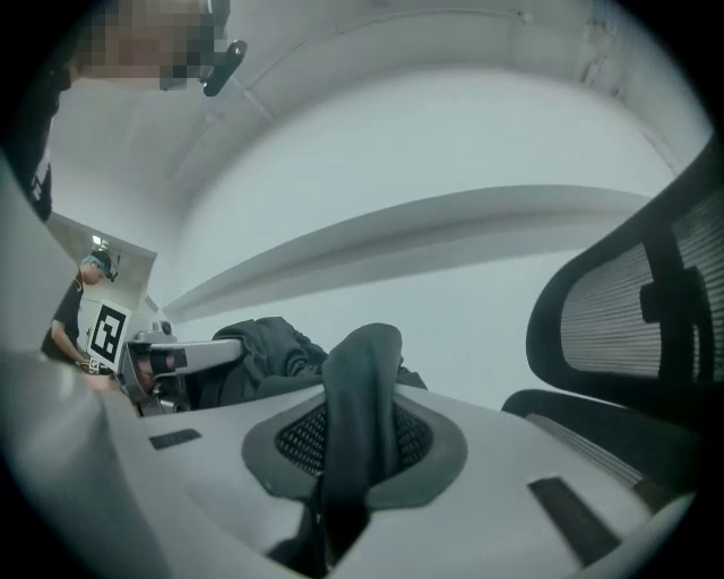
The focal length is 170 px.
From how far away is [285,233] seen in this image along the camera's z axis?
1.762 feet

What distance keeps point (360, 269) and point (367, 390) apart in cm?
51.8

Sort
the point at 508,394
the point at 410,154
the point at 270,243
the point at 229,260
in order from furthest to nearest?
the point at 229,260 → the point at 270,243 → the point at 410,154 → the point at 508,394

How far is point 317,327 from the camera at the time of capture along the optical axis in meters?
0.592

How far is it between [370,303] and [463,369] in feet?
1.116

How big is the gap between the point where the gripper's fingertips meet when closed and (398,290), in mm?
441

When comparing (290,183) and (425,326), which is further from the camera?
(290,183)

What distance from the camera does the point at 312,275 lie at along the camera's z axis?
64.8 centimetres

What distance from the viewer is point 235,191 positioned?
2.505ft

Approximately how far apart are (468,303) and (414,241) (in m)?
0.261

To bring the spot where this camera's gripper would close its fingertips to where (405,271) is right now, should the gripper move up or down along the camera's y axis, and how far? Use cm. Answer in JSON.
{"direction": "up", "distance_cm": 11.1}

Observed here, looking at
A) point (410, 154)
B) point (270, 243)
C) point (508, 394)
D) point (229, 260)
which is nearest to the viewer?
point (508, 394)

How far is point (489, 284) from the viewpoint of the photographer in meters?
0.439

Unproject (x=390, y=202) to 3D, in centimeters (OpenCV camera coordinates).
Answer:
(7.7, -23.8, 43.3)

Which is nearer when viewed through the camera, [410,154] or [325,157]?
[410,154]

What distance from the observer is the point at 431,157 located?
1.397 feet

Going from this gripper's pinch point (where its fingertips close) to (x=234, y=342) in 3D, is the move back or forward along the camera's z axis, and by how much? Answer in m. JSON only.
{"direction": "forward", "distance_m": 0.051}

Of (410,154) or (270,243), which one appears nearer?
(410,154)

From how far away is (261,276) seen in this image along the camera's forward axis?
0.737m

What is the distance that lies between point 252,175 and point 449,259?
1.044 meters

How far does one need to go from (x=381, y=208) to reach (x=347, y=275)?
256 millimetres

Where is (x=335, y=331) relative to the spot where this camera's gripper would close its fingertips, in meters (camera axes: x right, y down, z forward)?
(-0.086, 0.089, 0.459)

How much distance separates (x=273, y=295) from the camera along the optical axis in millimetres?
701

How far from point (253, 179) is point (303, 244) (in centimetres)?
58.4

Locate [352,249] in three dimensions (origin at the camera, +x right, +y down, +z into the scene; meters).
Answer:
(-0.038, -0.148, 0.607)

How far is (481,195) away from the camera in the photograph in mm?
378

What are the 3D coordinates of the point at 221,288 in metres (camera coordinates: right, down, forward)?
(-0.832, -0.008, 0.835)
